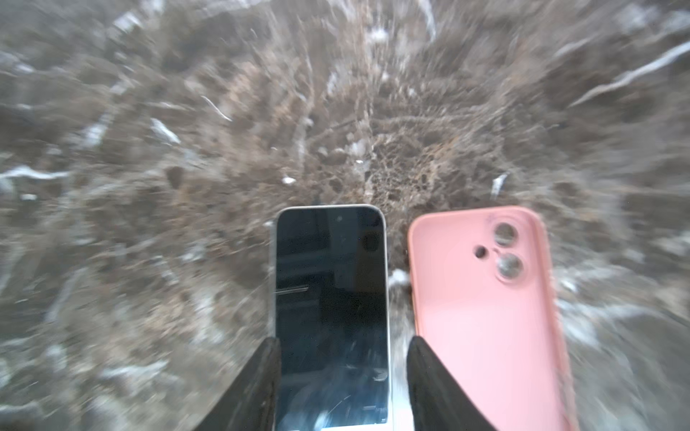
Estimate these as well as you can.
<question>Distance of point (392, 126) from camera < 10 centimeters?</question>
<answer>Nope</answer>
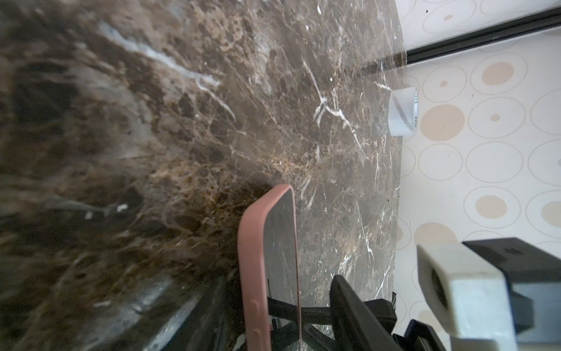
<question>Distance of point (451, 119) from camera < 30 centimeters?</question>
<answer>Nope</answer>
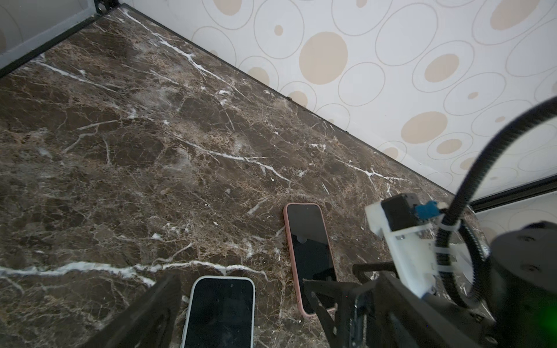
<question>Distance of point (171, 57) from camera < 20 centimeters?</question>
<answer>Nope</answer>
